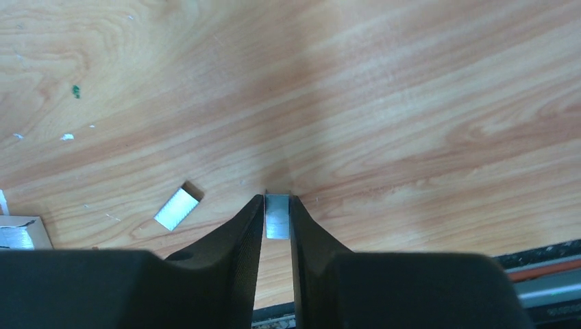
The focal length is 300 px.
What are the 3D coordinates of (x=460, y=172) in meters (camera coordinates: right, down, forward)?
(0.083, 0.005, 0.141)

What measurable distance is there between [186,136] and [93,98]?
4.7 cm

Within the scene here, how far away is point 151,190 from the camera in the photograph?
0.157m

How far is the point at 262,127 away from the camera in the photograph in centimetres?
13.9

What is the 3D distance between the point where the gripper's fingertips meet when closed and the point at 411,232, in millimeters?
74

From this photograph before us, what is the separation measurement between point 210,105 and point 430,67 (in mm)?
98

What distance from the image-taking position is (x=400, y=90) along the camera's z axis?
0.129 m

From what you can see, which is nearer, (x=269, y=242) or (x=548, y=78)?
(x=548, y=78)

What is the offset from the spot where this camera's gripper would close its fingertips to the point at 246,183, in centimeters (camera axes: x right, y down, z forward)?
(-1.5, -0.9, 0.2)

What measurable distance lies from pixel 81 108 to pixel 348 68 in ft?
0.420

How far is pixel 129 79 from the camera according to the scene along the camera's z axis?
0.441 ft

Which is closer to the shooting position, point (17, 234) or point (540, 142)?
point (540, 142)

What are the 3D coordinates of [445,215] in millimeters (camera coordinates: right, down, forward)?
(81, 27, 151)

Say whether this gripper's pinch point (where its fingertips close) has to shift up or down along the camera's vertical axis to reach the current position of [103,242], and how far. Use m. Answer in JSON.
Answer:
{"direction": "down", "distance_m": 0.028}

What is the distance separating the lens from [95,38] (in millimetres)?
128

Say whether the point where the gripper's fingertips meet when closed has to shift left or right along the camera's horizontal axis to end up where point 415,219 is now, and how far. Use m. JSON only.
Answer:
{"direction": "right", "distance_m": 0.072}

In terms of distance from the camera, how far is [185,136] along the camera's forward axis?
14.3 cm

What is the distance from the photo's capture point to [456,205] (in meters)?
0.148

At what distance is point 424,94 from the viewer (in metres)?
0.129

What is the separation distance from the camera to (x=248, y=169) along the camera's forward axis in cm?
14.8

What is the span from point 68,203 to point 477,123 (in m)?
0.215

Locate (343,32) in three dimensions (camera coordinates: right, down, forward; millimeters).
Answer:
(23, -54, 121)

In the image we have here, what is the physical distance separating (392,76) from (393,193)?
5.8 centimetres
